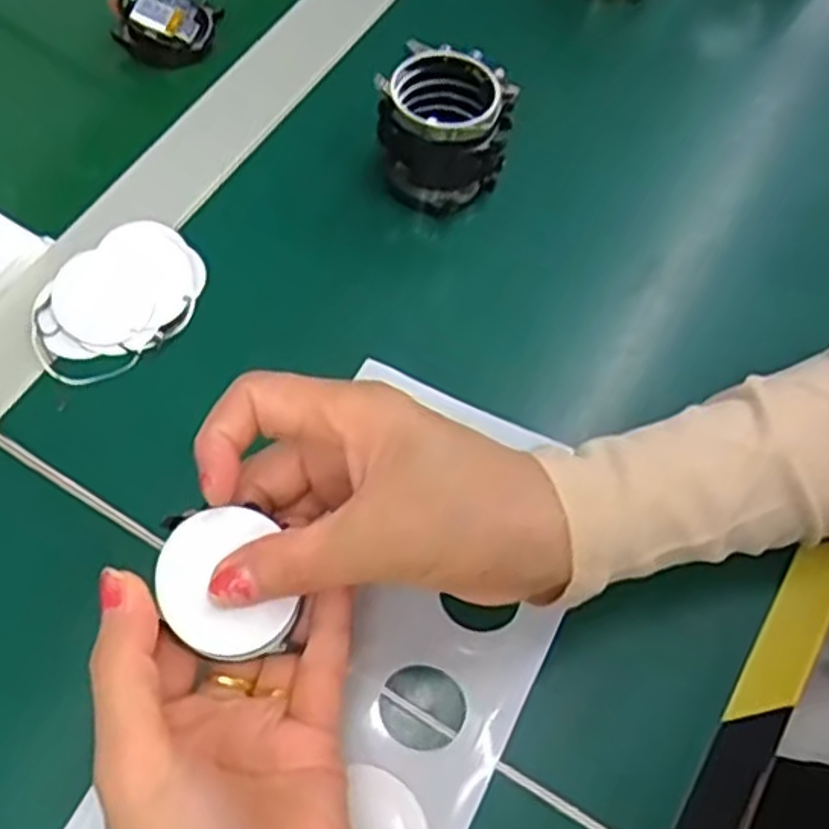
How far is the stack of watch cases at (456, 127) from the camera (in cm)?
37.4
